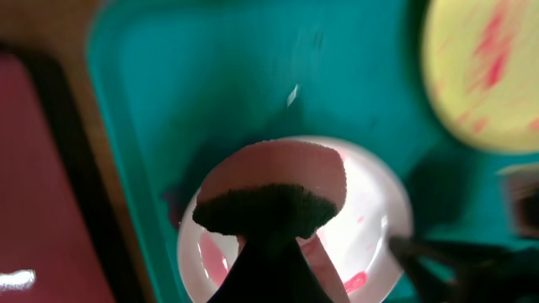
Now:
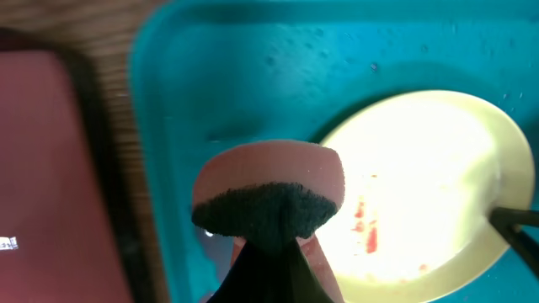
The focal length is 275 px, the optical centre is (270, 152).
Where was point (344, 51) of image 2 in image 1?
[290, 12]
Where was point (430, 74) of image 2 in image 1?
[384, 27]
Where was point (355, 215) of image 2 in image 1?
hidden
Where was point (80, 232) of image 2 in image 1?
[55, 222]
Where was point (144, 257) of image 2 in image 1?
[120, 244]
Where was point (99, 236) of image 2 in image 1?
[74, 225]
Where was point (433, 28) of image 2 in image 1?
out of view
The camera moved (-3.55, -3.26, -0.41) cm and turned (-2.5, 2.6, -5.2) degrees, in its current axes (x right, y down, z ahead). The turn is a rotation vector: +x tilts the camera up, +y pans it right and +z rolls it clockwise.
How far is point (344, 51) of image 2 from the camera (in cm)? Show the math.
Same point in image 1: (290, 12)
Lens distortion: small
Corrected for the turn = (290, 12) rotated by (2.5, -2.6, 5.2) degrees = (291, -1)
Parallax in x = 291 - 344 = -53 px
Pixels from centre = 291 - 270 = 21 px
Depth = (focal length * move right - pixels from centre * move ahead) / parallax = (275 * (-3.55) - 21 * (-0.41)) / (-53) = (-976.25 - (-8.61)) / (-53) = -967.64 / (-53) = 18.3 cm
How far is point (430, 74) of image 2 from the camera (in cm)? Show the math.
Same point in image 1: (384, 27)
Lens distortion: small
Corrected for the turn = (384, 27) rotated by (2.5, -2.6, 5.2) degrees = (383, 25)
Parallax in y = 25 - 74 = -49 px
Pixels from centre = 25 - 152 = -127 px
Depth = (focal length * move down - pixels from centre * move ahead) / parallax = (275 * (-3.26) - (-127) * (-0.41)) / (-49) = (-896.5 - 52.07) / (-49) = -948.57 / (-49) = 19.4 cm
